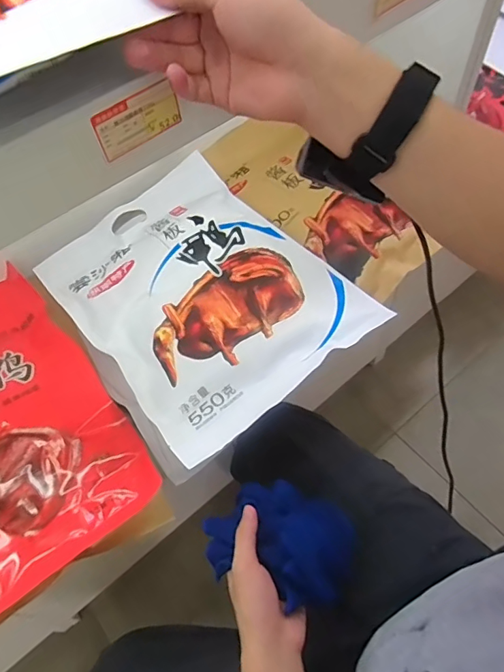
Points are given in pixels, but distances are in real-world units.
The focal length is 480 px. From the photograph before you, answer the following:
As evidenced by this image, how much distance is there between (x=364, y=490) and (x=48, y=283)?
0.530 m

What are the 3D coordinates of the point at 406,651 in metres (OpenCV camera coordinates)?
(0.145, 0.297, 0.450)

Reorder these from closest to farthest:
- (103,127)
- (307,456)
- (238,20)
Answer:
(238,20) → (103,127) → (307,456)

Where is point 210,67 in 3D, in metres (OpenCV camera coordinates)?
(-0.028, -0.183, 0.325)

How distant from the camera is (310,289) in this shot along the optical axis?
2.074 ft

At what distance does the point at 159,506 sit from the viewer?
0.557 m

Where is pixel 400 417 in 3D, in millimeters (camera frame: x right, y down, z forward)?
(394, 215, 1264)

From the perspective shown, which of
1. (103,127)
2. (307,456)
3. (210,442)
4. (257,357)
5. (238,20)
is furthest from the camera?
(307,456)

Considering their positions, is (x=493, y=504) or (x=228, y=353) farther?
(x=493, y=504)

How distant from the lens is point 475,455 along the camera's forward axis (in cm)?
116.4

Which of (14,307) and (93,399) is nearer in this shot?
(93,399)

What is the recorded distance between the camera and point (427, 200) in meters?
0.314

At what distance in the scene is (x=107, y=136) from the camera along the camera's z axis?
13.80 inches

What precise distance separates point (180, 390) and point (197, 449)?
0.275 ft

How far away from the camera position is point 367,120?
29.5cm

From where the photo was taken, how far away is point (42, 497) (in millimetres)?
520

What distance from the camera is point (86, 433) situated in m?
0.567

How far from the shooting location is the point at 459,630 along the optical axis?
390mm

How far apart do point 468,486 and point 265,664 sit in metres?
0.914

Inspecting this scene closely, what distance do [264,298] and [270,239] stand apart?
0.111 m

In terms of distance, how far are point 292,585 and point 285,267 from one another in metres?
0.390

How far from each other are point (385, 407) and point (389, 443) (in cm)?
9.3

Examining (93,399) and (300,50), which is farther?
(93,399)
